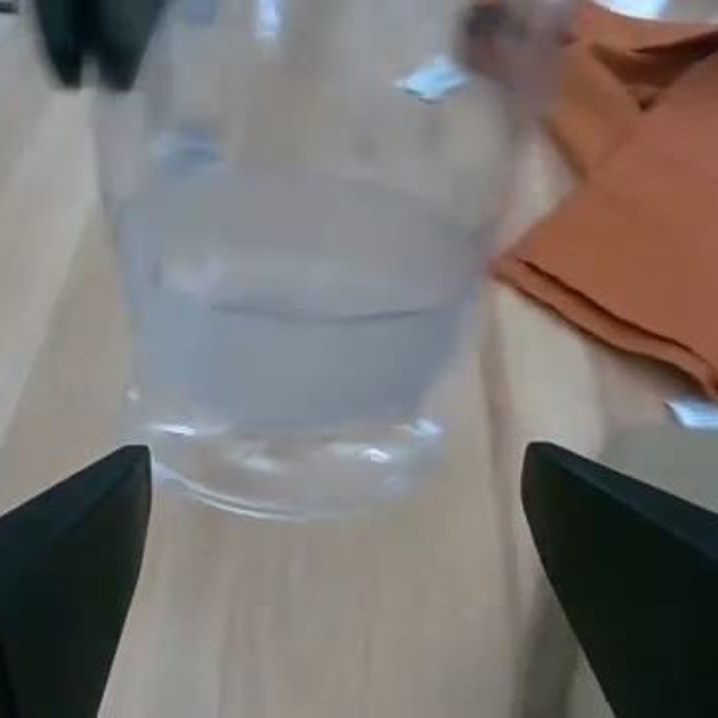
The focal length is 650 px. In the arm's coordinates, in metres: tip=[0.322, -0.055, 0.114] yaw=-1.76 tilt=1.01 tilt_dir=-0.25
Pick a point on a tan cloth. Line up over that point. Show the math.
Tan cloth: at (689, 258)
Going straight down, the gripper lands at: (277, 657)
Offset right in the image ≈ 0.194 m
Offset up in the image ≈ 0.175 m
Image right, in the arm's axes = (cos(yaw), sin(yaw)) = (cos(-1.76), sin(-1.76)) = (-0.188, -0.982)
Image up, in the arm's axes = (-sin(yaw), cos(yaw)) = (0.982, -0.188)
Move = offset right * image right + offset up * image up = 0.194 * (-0.188, -0.982) + 0.175 * (0.982, -0.188) = (0.135, -0.223) m
Target = tip + move = (0.322, -0.055) + (0.135, -0.223) = (0.457, -0.278) m
Length of the move = sqrt(0.135^2 + (-0.223)^2) = 0.261 m
Lined up before moving (within 0.02 m)? 0.261 >= 0.02, so no
